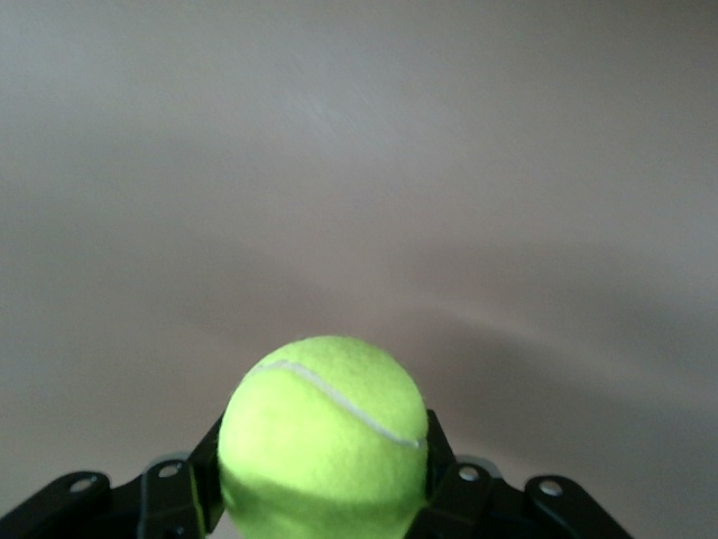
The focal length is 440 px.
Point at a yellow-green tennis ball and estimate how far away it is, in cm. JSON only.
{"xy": [322, 449], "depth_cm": 11.9}
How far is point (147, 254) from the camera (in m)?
0.303
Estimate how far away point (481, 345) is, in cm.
25.7
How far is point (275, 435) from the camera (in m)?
0.120
